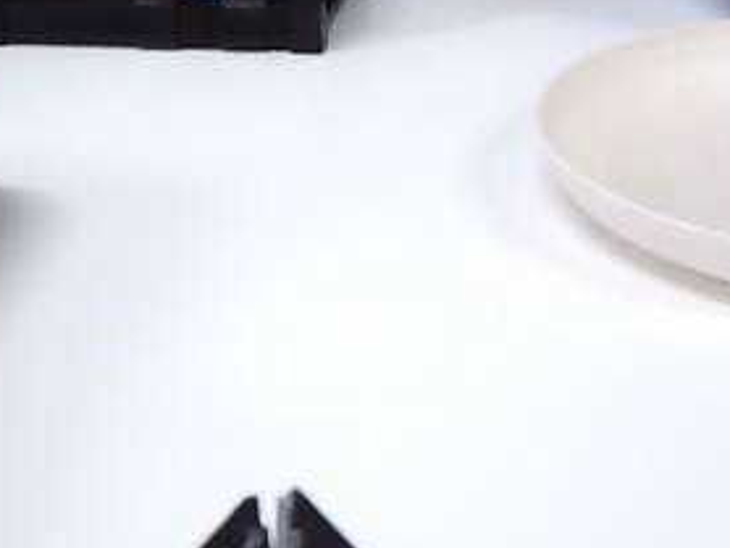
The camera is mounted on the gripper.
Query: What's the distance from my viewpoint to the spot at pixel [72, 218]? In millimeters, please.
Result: That's 441 mm.
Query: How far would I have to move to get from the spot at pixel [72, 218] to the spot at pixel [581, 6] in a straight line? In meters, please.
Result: About 0.316 m.
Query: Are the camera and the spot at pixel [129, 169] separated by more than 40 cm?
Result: yep
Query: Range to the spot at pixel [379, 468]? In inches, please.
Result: Maybe 12.4 in.
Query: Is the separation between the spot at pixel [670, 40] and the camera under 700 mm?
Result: yep
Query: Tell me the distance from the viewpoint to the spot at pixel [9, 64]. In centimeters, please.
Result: That's 59.0 cm.
